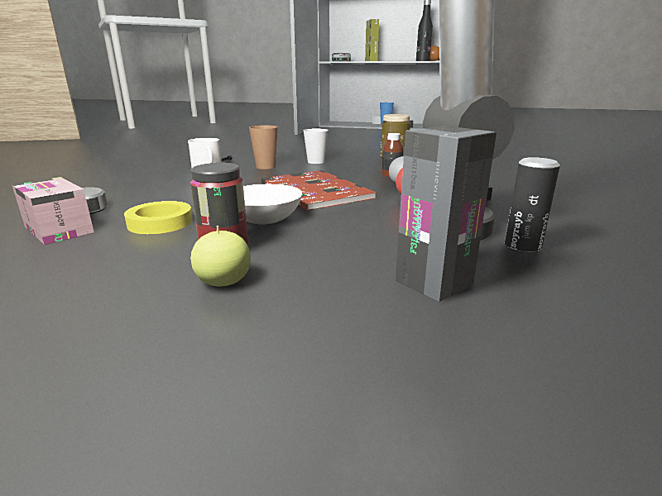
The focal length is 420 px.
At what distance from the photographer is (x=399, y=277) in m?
0.53

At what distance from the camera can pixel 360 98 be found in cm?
205.8

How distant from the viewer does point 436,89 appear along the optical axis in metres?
1.96

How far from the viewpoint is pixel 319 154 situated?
1.20 m

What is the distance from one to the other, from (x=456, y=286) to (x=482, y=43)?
1.102 feet

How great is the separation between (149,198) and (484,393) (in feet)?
2.54

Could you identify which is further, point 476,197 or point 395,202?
point 395,202

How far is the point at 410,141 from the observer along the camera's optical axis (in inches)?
18.29

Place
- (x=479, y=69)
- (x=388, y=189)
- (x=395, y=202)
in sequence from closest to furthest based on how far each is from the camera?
(x=479, y=69), (x=395, y=202), (x=388, y=189)

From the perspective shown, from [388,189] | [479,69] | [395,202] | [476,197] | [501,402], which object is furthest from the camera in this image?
[388,189]

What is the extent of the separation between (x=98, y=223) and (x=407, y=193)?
566 mm

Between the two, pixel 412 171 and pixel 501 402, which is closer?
pixel 501 402

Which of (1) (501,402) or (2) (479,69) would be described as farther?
(2) (479,69)

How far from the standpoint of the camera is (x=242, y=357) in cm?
39.8

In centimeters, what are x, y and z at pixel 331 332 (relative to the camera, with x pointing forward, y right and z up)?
(43.5, 0.0, -8.9)

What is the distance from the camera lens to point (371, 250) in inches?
24.83

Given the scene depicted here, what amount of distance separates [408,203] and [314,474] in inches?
12.20

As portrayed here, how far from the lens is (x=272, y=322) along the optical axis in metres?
0.45

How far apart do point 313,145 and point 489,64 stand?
65.7 centimetres

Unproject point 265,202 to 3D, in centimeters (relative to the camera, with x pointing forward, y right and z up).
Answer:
(80.6, -12.7, 8.7)

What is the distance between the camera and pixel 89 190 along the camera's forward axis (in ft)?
2.67

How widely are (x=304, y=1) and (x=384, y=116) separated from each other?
2.480 ft

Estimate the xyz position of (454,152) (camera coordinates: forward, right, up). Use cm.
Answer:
(42.4, 12.6, 9.7)
